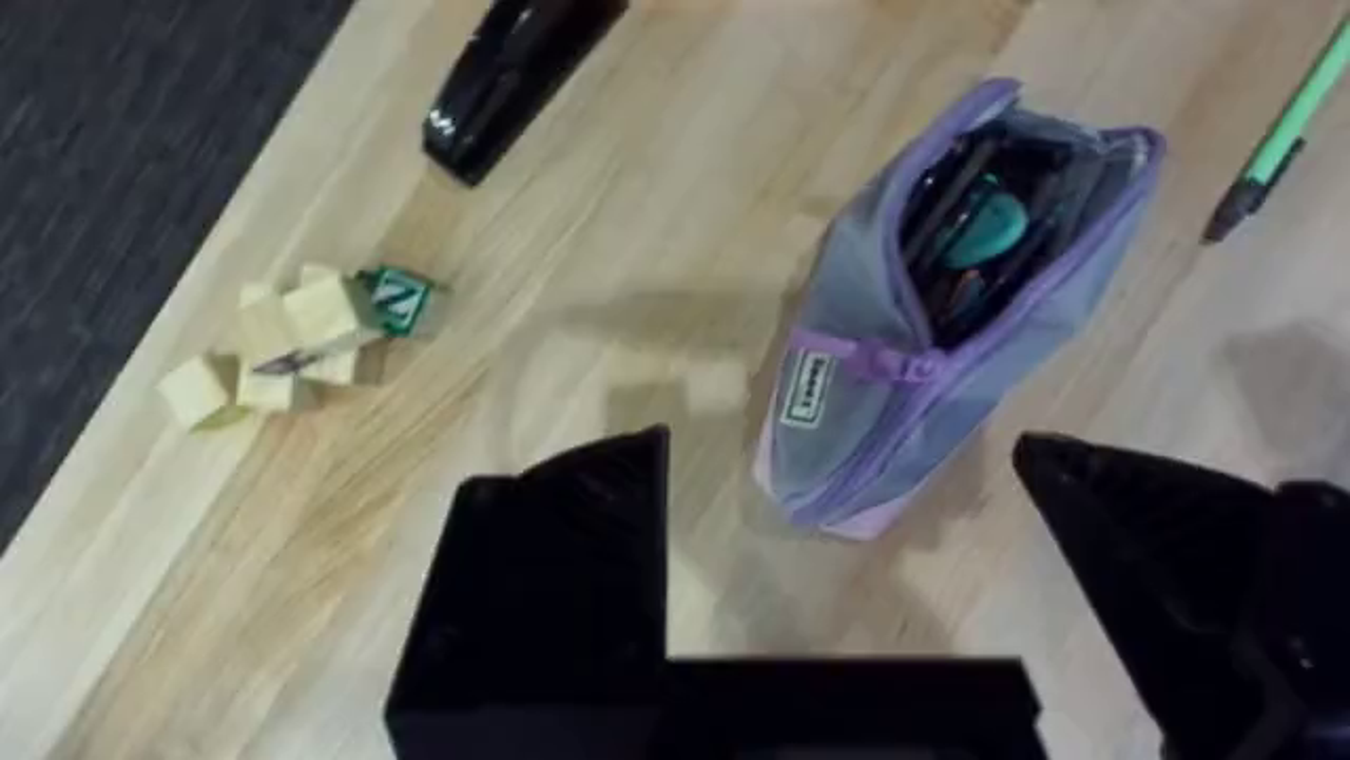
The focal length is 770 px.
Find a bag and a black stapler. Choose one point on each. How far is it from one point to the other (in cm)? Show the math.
Bag: at (897, 378), depth ≈ 30.7 cm
Black stapler: at (536, 34), depth ≈ 37.7 cm
Offset in the image plane ≈ 23.0 cm
Depth offset = 37.7 − 30.7 = 7.0 cm
Distance = √(offset in the image plane² + depth offset²) = √(23.0² + 7.0²) = 24.0 cm
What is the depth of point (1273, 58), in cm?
38.4
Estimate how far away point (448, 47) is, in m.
0.42
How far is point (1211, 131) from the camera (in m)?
0.39
